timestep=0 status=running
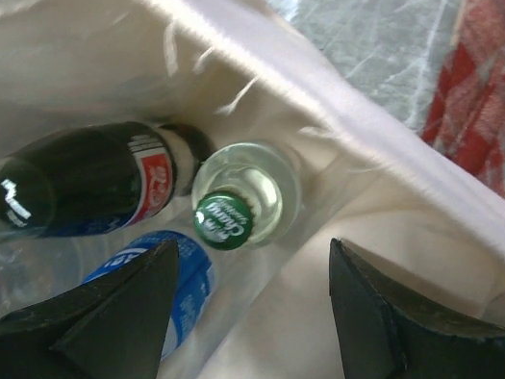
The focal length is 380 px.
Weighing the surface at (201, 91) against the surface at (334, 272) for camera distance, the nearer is the surface at (334, 272).
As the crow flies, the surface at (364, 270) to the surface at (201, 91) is 231 mm.
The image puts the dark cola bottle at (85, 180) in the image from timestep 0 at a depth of 163 mm.
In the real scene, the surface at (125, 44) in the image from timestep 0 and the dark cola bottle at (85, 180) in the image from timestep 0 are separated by 70 mm, point to point.
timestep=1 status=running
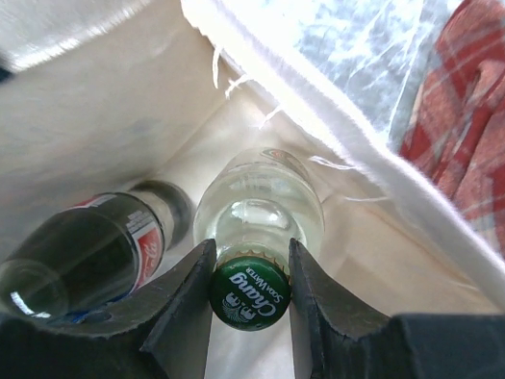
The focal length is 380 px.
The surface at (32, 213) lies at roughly 237 mm from the camera.
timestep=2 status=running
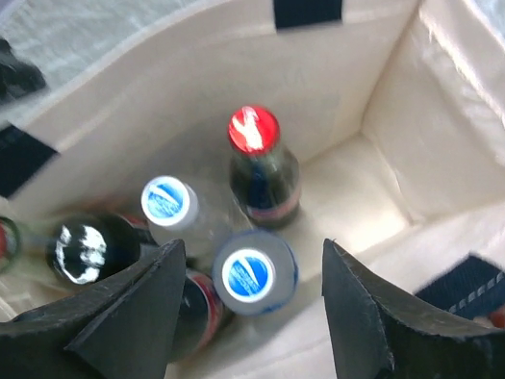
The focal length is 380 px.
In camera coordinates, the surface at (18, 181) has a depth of 208 mm.
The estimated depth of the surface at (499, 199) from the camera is 222 mm.
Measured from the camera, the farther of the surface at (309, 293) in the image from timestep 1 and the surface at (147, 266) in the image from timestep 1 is the surface at (147, 266) in the image from timestep 1.
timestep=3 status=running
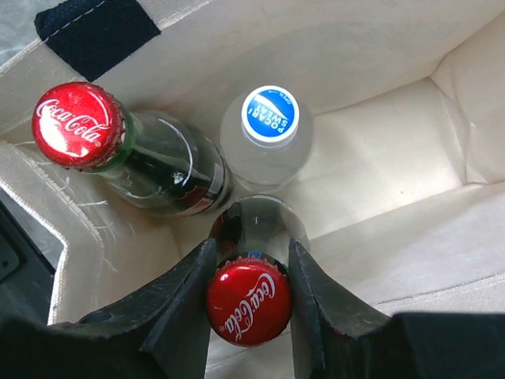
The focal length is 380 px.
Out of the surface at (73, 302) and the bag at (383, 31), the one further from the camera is the bag at (383, 31).
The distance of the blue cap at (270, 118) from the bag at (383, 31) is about 123 mm.
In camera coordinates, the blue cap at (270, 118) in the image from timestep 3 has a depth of 193 mm.
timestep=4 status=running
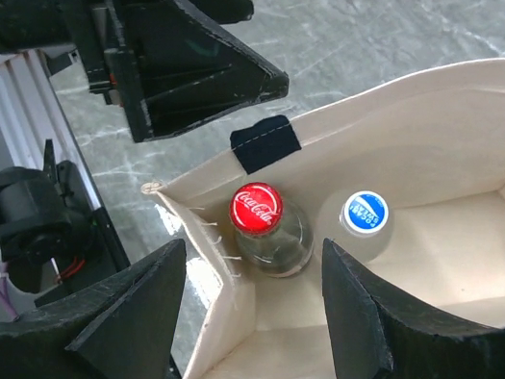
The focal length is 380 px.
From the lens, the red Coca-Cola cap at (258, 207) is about 186 mm away.
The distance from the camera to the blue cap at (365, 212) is 253 mm.
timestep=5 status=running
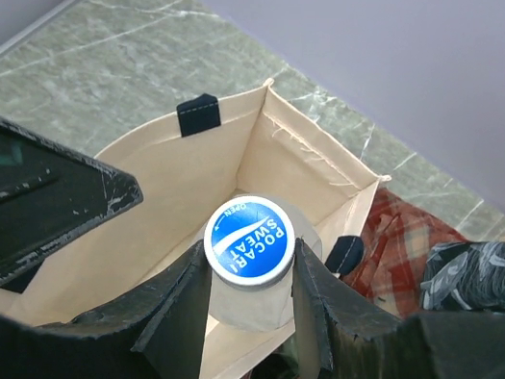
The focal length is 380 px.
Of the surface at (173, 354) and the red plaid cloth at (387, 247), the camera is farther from the red plaid cloth at (387, 247).
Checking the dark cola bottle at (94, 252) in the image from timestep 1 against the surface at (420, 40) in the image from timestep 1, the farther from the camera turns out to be the surface at (420, 40) in the image from timestep 1.
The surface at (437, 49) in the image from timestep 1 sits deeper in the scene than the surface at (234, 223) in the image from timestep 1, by 152 mm.
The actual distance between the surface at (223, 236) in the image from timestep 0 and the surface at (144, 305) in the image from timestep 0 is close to 62 mm.
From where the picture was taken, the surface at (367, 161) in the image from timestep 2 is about 428 mm away.
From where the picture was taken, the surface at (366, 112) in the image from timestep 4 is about 244 mm away.
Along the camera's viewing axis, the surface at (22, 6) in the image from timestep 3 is 413 mm out.
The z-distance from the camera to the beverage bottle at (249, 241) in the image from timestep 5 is 126 mm.
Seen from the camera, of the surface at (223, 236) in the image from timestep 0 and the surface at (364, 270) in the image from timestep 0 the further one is the surface at (223, 236) in the image from timestep 0.
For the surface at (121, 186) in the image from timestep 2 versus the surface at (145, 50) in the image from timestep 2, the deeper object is the surface at (121, 186) in the image from timestep 2.
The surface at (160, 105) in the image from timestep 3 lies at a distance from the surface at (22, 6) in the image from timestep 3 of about 301 mm.
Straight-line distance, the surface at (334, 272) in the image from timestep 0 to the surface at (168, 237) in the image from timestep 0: 132 mm.
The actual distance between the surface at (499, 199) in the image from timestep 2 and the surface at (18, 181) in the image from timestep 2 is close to 277 mm.
